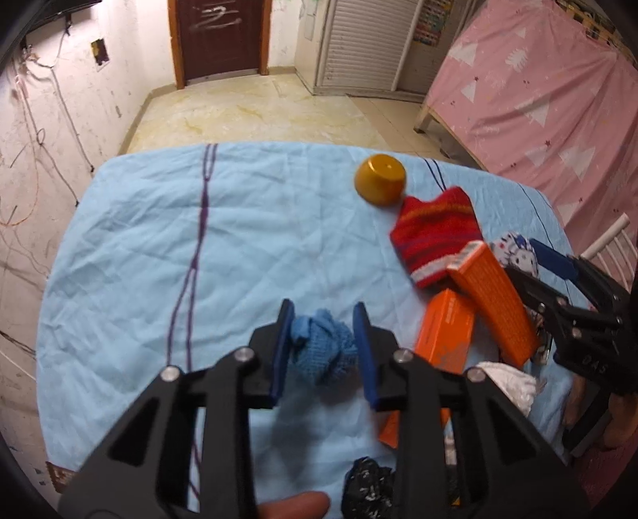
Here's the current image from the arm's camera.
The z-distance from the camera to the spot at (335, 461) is 9cm.
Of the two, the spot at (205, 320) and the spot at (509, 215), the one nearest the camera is the spot at (205, 320).
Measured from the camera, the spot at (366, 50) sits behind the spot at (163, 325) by 132cm.
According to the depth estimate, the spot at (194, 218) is 15cm from the camera.
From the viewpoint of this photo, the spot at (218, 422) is 5cm away.
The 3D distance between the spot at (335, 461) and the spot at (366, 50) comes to 219cm.
